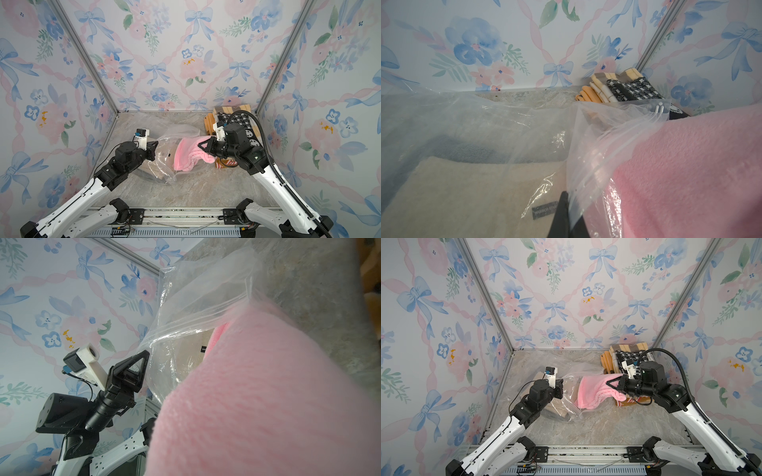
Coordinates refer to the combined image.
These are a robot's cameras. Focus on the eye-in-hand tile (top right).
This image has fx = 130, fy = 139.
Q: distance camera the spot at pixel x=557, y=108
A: 52.6 centimetres
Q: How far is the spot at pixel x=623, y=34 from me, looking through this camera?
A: 61.7 centimetres
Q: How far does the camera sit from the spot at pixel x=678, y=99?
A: 66.2 centimetres
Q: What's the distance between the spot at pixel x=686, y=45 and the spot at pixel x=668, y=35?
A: 10.2 centimetres
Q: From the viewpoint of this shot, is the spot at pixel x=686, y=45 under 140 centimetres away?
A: yes
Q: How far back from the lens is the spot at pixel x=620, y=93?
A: 48.4 centimetres
